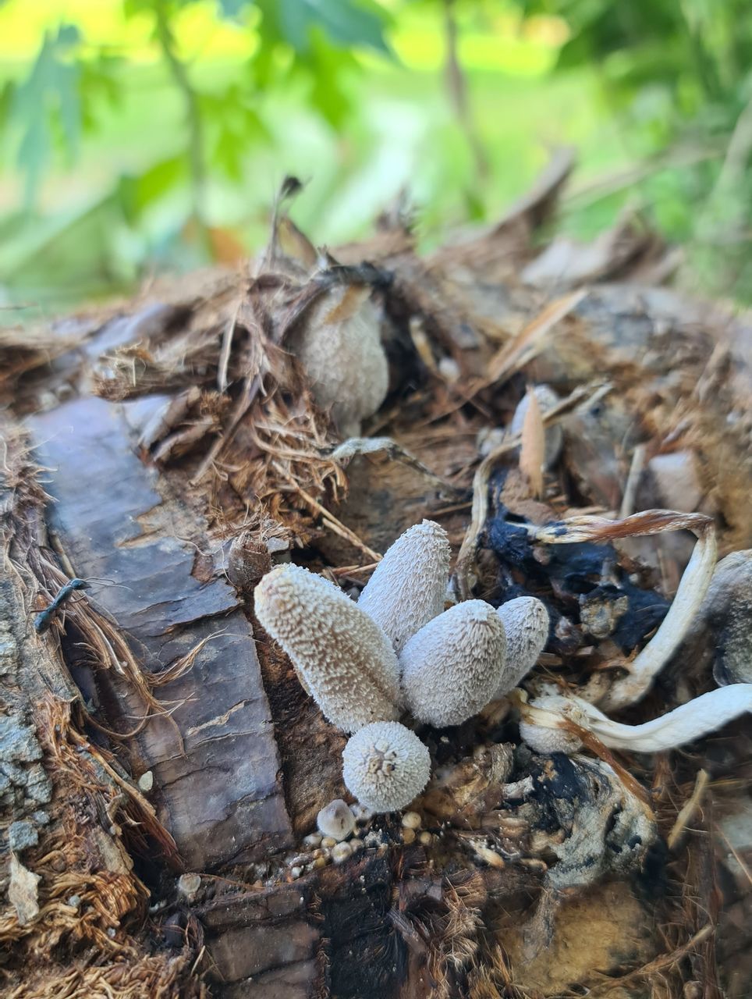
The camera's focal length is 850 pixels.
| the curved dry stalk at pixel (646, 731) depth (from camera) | 15.1 cm |
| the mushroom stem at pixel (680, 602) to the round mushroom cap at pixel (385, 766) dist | 6.4 cm |
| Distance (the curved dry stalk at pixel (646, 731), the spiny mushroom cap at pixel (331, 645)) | 6.1 cm |
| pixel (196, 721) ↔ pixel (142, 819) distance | 1.7 cm |
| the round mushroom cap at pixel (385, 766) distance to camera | 13.0 cm |
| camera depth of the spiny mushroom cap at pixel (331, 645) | 13.4 cm |
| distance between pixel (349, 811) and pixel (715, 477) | 10.9 cm |
